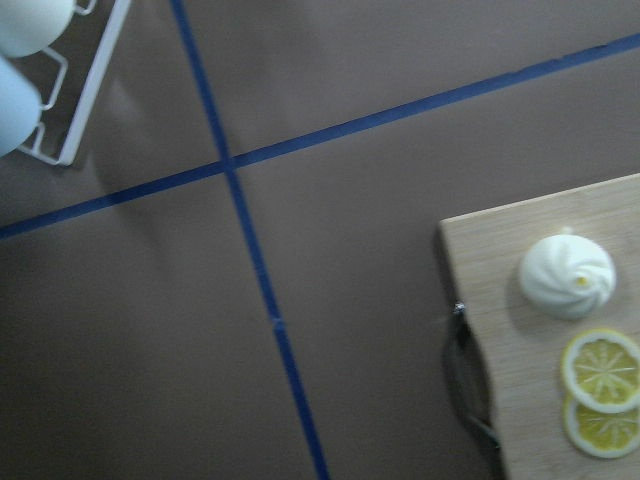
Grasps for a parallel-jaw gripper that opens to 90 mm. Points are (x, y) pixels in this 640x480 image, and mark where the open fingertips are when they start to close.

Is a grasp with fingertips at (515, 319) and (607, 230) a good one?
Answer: Yes

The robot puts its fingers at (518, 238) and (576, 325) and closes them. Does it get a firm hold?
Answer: Yes

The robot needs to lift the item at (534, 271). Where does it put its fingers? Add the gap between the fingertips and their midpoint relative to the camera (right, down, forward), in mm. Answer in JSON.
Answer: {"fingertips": [[542, 327], [577, 221]], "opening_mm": 78, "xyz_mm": [168, 23, 325]}

